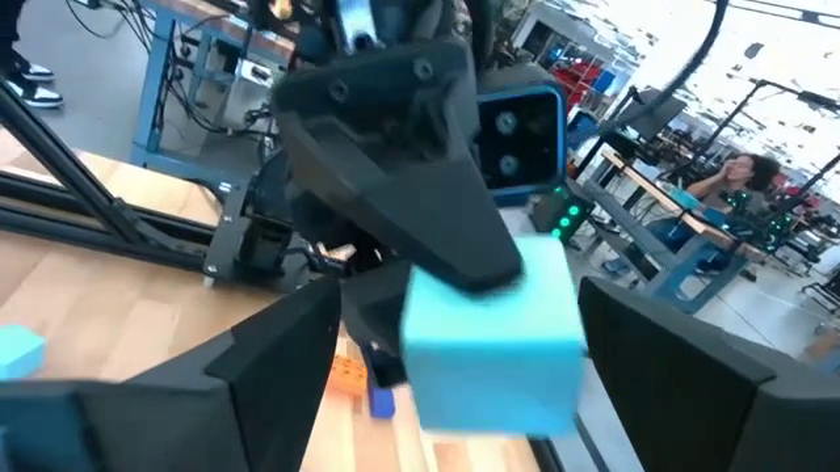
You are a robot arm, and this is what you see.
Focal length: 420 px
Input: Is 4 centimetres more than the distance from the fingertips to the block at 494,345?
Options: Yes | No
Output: Yes
